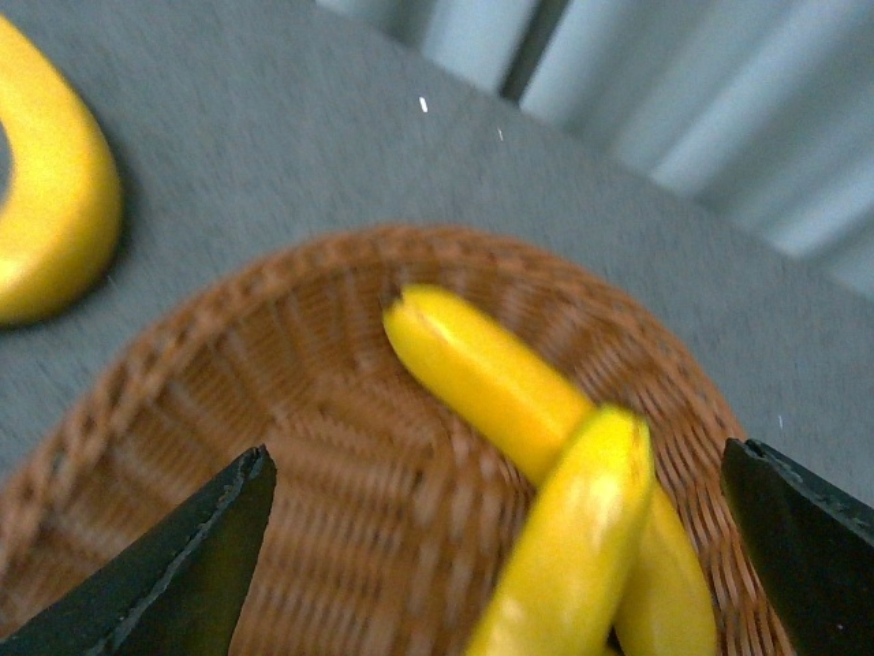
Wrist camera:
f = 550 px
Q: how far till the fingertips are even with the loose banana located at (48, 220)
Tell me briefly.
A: 5.3 in ahead.
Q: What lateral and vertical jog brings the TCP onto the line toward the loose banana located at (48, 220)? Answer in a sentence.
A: Slide 6.5 in left and 0.0 in up.
